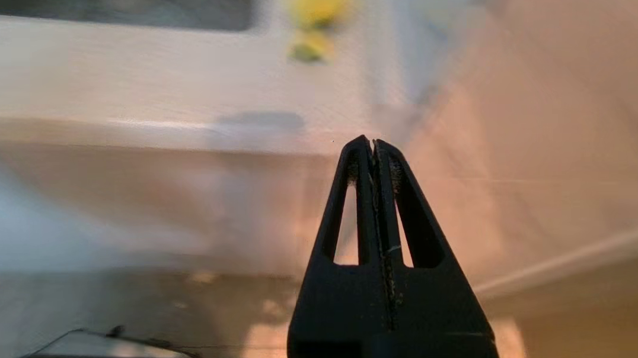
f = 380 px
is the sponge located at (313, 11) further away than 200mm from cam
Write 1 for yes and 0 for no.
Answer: 1
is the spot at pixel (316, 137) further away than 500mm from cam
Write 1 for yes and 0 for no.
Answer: 0
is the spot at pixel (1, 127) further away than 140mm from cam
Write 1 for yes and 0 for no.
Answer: 1
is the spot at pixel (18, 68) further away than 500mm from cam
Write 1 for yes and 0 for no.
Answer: 0
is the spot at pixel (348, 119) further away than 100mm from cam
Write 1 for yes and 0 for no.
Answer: 1
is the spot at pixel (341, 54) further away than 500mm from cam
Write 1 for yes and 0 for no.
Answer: 0
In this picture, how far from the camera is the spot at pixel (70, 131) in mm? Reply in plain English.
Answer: I'd say 316mm.
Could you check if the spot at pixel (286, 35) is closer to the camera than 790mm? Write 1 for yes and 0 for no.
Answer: 1
